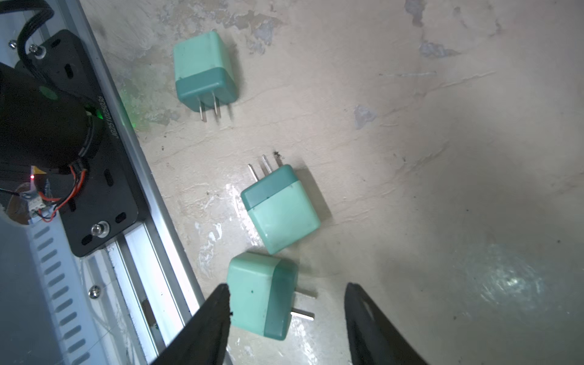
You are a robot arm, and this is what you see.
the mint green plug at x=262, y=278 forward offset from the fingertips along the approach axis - 0.03 m
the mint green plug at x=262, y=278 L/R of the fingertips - left
